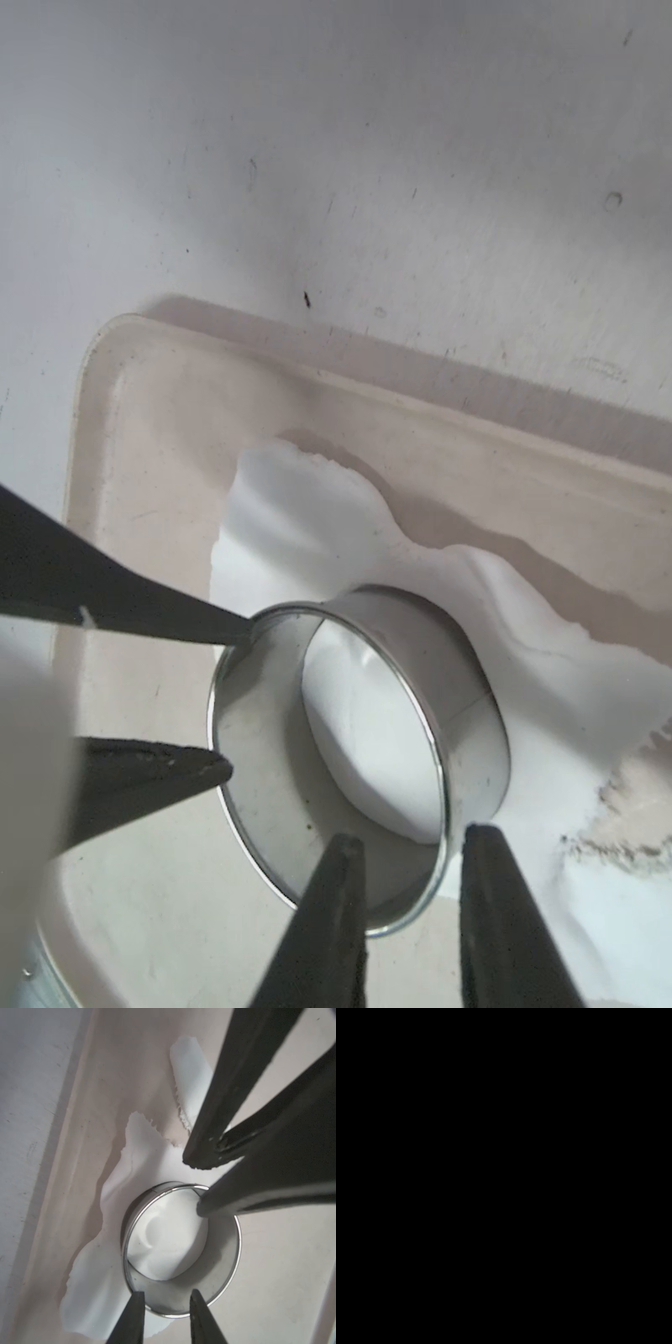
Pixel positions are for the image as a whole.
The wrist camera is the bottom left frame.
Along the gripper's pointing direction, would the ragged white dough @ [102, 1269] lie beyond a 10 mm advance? yes
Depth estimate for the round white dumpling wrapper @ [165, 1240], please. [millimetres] roughly 131 mm
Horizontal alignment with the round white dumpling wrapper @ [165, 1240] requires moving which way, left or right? right
